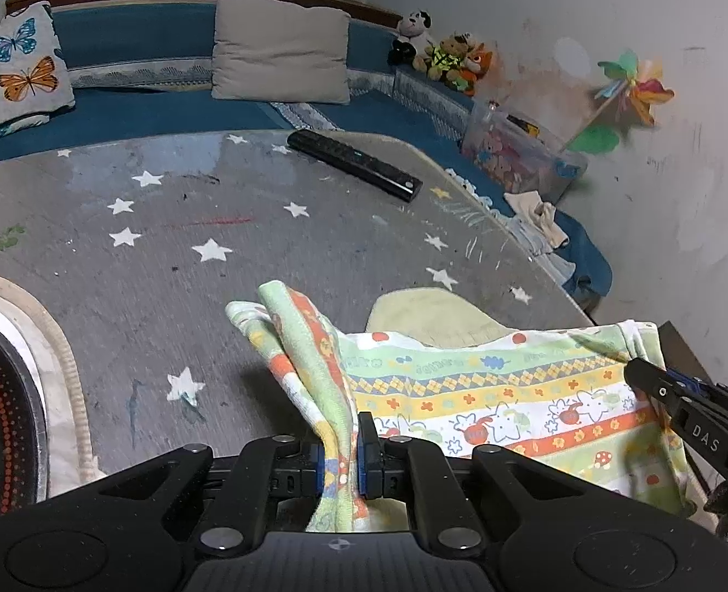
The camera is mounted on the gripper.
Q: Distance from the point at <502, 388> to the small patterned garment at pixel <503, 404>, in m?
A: Looks like 0.01 metres.
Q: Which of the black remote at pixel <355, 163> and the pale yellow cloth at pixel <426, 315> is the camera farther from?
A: The black remote is further away.
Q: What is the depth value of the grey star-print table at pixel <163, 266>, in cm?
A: Roughly 26 centimetres.
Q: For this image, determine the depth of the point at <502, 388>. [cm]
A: Roughly 24 centimetres from the viewpoint.
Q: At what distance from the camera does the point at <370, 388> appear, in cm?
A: The depth is 22 centimetres.
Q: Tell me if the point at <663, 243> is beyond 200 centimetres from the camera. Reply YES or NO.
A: NO
